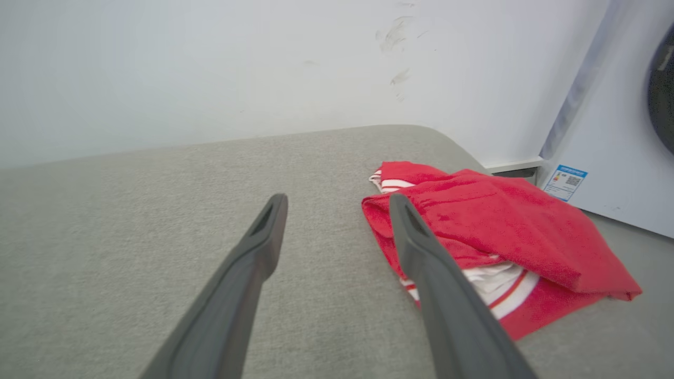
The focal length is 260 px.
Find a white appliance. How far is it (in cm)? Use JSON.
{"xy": [616, 131], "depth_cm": 58.8}
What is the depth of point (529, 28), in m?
0.564
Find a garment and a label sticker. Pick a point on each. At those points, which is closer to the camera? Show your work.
Garment: at (501, 226), depth ~ 20.1 cm
Label sticker: at (565, 182), depth ~ 71.2 cm
Compare the depths: 20.1 < 71.2
Closer: garment
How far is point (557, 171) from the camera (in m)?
0.709
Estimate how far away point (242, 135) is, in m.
0.616
